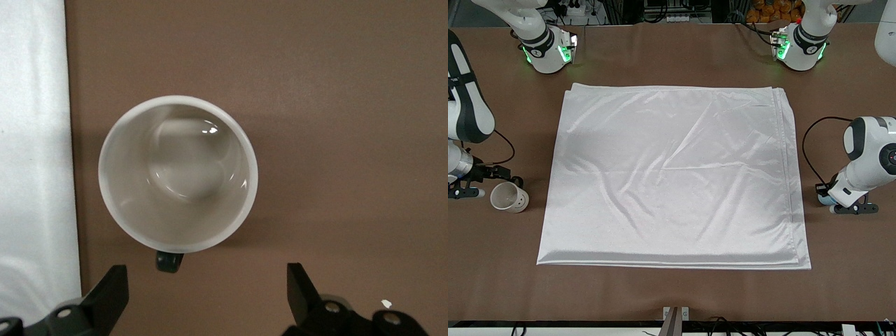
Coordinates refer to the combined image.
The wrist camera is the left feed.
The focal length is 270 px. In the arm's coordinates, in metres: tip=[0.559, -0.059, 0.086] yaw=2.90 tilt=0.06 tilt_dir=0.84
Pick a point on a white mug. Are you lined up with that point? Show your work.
White mug: at (177, 173)
Going straight down, the gripper lands at: (215, 217)
Offset right in the image ≈ -0.033 m
Offset up in the image ≈ 0.041 m
Image right, in the arm's axes = (cos(yaw), sin(yaw)) = (cos(2.90), sin(2.90)) = (-0.971, 0.239)
Image up, in the arm's axes = (-sin(yaw), cos(yaw)) = (-0.239, -0.971)
Move = offset right × image right + offset up × image up = -0.033 × (-0.971, 0.239) + 0.041 × (-0.239, -0.971) = (0.022, -0.048) m
Goal = tip + move = (0.559, -0.059) + (0.022, -0.048) = (0.581, -0.107) m
Distance to move = √(0.022² + (-0.048)²) = 0.053 m
Lined up (within 0.02 m)? 0.053 ≥ 0.02, so no
